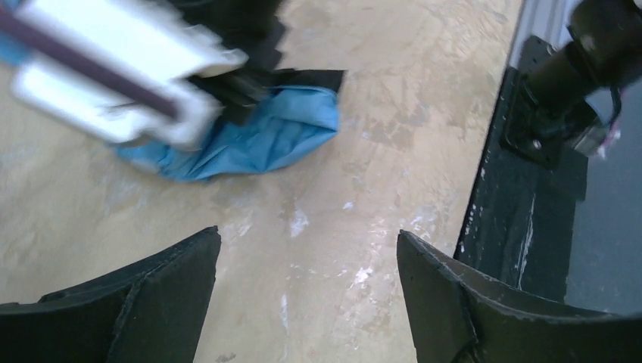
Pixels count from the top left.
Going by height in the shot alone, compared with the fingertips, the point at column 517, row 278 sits lower.
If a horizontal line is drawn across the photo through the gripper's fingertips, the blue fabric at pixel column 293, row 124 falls above it.
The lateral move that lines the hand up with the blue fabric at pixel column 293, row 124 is 1.8cm left.
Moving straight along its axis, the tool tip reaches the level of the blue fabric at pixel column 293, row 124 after 13.0cm.
